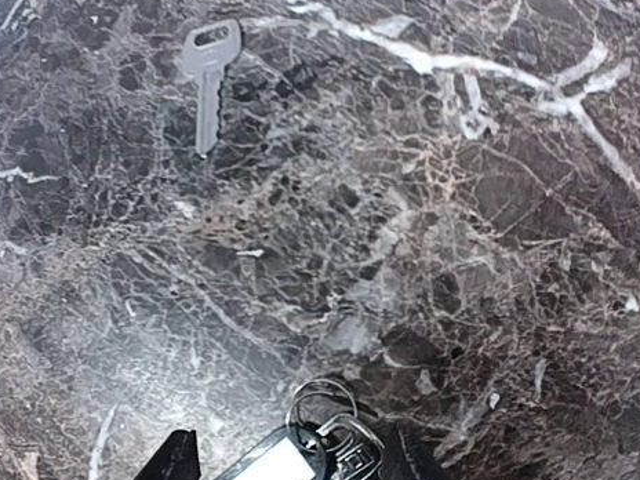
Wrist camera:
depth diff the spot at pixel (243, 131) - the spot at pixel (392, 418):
0.027 m
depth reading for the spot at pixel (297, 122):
0.144 m
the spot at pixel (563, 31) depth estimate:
0.122 m
